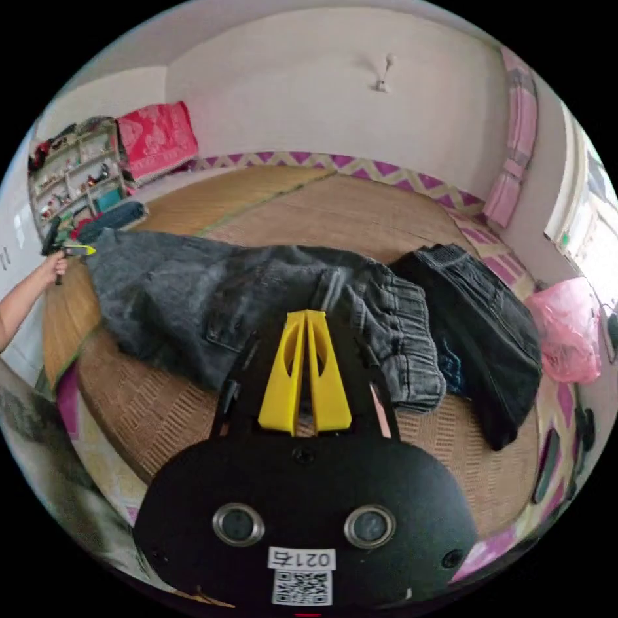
Q: Find the depth of the spot at pixel (226, 160). Report lengths in inches. Reply in plain English.
A: The spot at pixel (226, 160) appears at a camera distance of 77.3 inches.
Q: The spot at pixel (395, 182) is how far from the spot at pixel (226, 160) (inches)? Reply in plain English.
A: The spot at pixel (395, 182) lies at a distance from the spot at pixel (226, 160) of about 87.7 inches.
Q: depth of the spot at pixel (213, 224)
Report lengths in inches. Reply in plain English.
A: From the viewpoint of this photo, the spot at pixel (213, 224) is 23.6 inches away.
Q: what is the distance from camera to the spot at pixel (448, 235) minus the distance to the spot at pixel (157, 261)
Report lengths in inches. Reply in plain English.
A: The depth offset of the spot at pixel (448, 235) relative to the spot at pixel (157, 261) is 13.8 inches.
Q: depth of the spot at pixel (188, 171)
Report lengths in inches. Reply in plain English.
A: The camera is separated from the spot at pixel (188, 171) by 82.3 inches.
